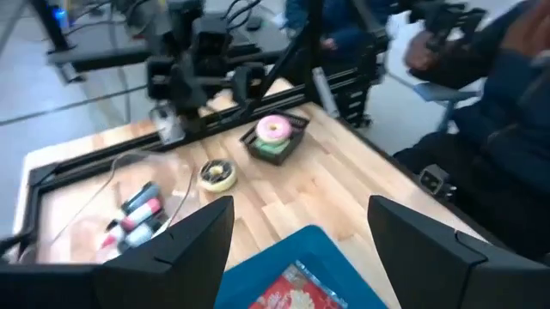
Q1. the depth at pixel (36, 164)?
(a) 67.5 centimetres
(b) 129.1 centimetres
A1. a

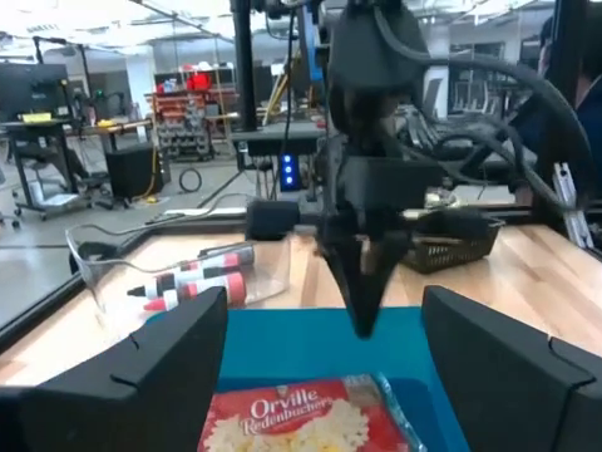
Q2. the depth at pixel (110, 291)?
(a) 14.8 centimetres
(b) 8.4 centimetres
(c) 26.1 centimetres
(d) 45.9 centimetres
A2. d

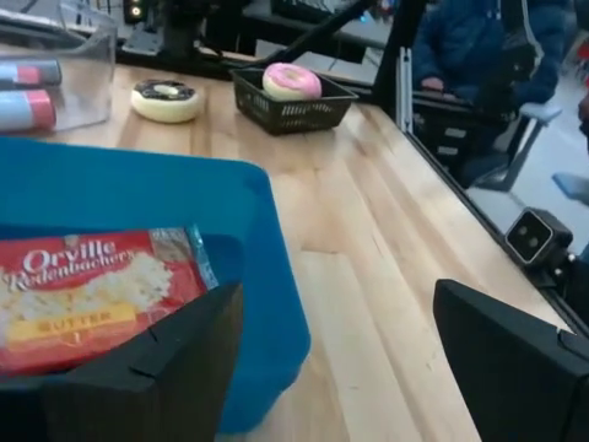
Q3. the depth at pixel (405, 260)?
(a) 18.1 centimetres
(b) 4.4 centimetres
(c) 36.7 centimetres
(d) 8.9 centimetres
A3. c

